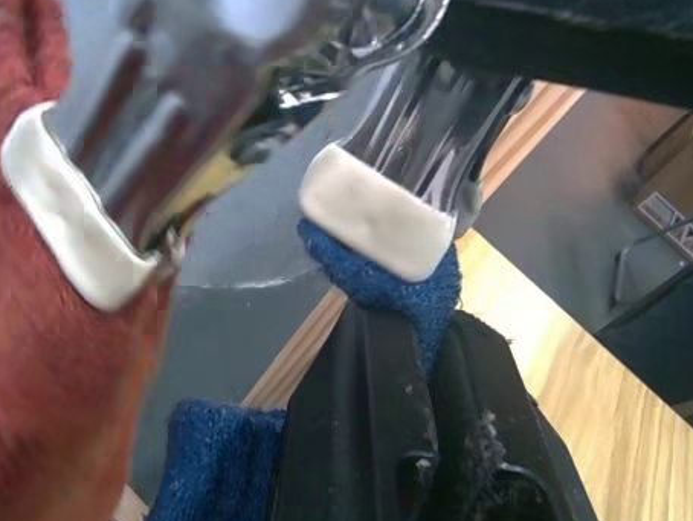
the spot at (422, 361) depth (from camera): 72 mm
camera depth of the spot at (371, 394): 66 mm
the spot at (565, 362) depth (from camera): 397 mm
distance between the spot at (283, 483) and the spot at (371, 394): 16 mm
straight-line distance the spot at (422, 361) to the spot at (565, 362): 357 mm
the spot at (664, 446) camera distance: 382 mm
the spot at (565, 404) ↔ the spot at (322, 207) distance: 343 mm
